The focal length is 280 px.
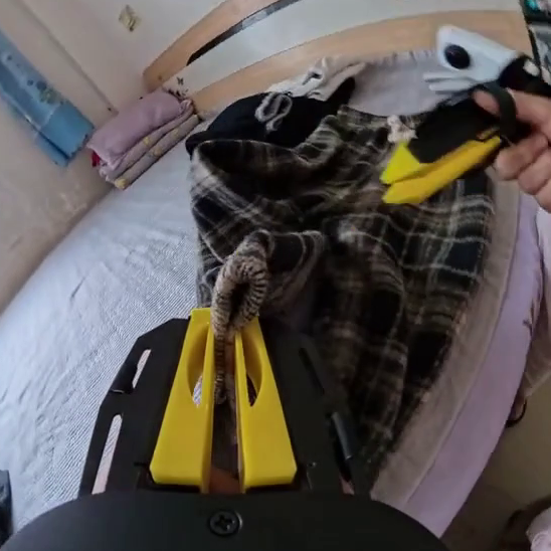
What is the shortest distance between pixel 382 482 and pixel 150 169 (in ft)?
5.51

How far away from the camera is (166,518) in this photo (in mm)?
40

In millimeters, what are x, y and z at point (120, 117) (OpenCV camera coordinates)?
(-940, -1032, 1464)

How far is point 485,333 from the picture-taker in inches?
9.49

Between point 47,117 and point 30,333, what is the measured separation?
55.76 inches

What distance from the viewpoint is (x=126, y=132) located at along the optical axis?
141.6cm

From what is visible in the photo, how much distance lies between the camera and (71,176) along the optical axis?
155.0 cm

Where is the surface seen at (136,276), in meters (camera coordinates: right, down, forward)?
(-0.353, -0.003, 0.661)

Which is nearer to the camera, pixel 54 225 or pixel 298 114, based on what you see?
pixel 298 114

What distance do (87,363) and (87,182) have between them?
5.486 ft

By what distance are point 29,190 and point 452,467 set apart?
2.26 m

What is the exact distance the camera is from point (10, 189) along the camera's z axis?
1.28 m

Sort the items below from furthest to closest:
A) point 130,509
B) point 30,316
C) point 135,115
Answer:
point 135,115 > point 30,316 > point 130,509

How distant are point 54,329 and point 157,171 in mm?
934

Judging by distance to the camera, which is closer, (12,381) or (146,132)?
(12,381)

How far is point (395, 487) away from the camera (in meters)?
0.19

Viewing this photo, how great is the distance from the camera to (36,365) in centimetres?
62.3

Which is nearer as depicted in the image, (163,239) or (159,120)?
(163,239)

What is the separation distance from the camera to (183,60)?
1.33 m

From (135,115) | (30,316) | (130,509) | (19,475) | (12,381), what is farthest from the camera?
(135,115)

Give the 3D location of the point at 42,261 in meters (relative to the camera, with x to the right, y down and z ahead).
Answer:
(-1.593, -0.128, 1.526)

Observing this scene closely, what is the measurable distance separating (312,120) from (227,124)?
0.23 m

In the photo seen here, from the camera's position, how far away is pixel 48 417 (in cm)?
43.6
